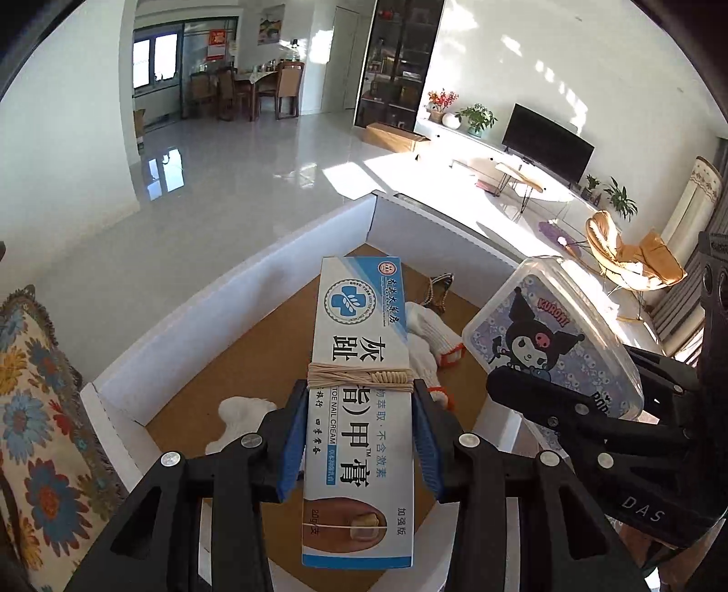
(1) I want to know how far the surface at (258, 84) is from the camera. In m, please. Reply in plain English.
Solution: Estimated at 2.71 meters.
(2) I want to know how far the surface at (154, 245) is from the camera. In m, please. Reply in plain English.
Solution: Estimated at 1.30 meters.
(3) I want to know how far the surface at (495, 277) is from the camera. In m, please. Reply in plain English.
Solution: Estimated at 0.38 meters.
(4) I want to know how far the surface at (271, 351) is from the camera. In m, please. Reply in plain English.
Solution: Estimated at 0.32 meters.
